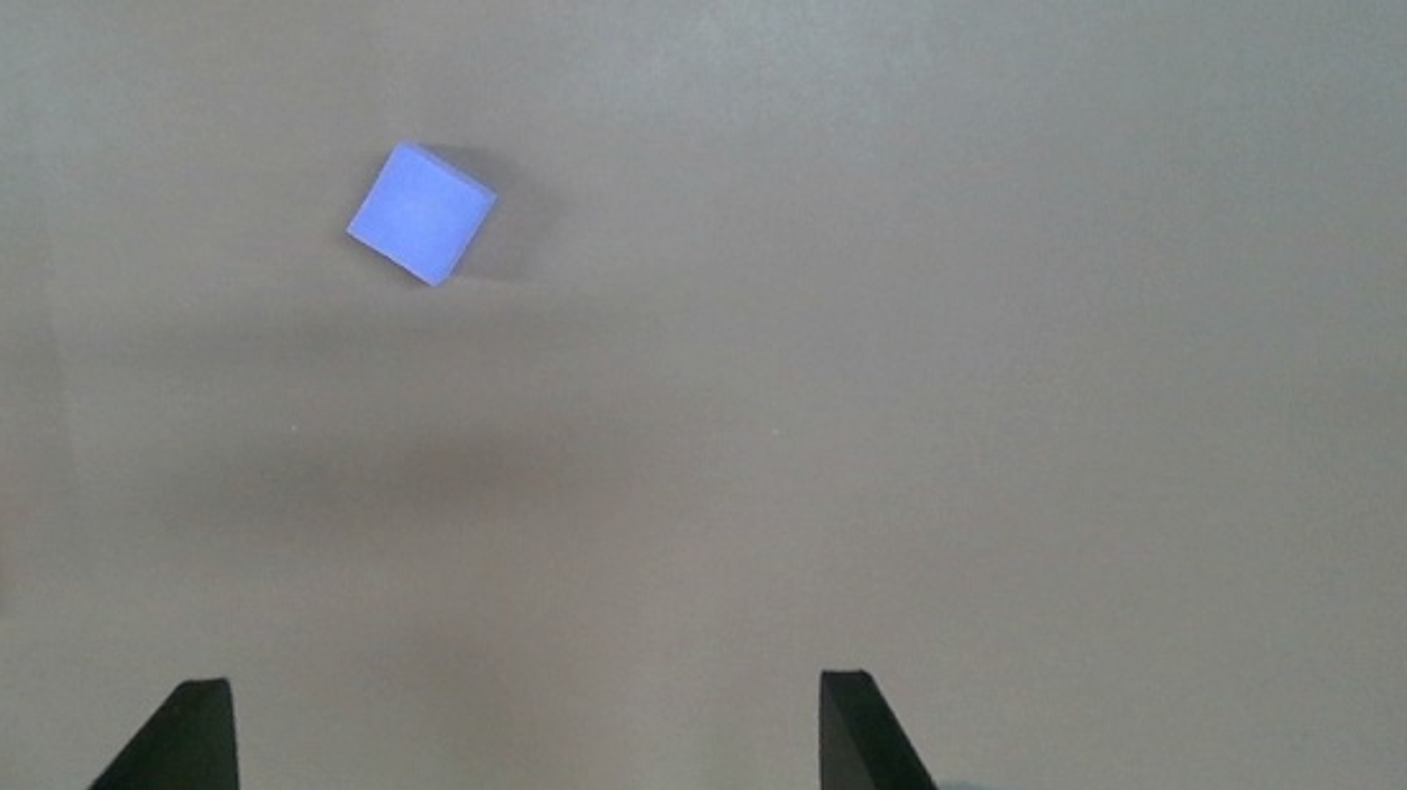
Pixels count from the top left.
1. Does the width of the blue block at column 420, row 213 exceed 0.025 m?
Yep
